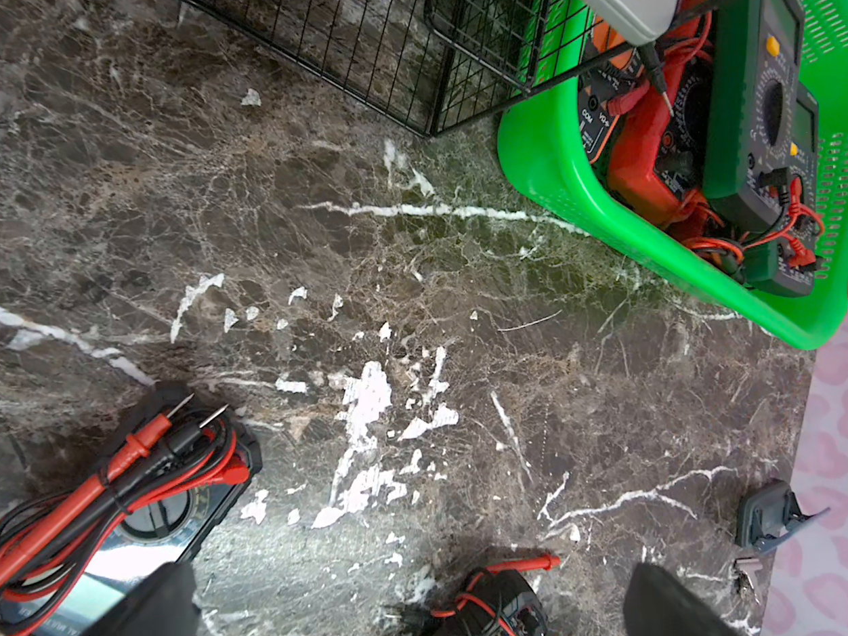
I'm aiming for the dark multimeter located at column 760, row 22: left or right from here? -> Right
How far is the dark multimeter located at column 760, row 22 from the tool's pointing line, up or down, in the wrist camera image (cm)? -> Up by 12.3 cm
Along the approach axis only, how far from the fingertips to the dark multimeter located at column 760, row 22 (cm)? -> 29.0 cm
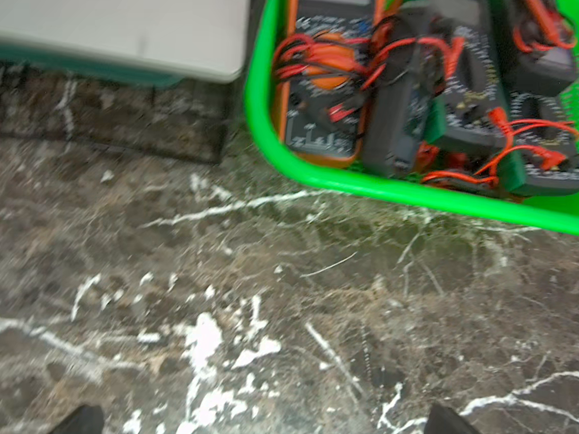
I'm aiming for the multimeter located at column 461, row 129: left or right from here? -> Right
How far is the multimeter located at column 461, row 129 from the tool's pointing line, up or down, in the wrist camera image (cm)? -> Up by 3.0 cm
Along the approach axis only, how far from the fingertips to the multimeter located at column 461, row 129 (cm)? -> 23.3 cm
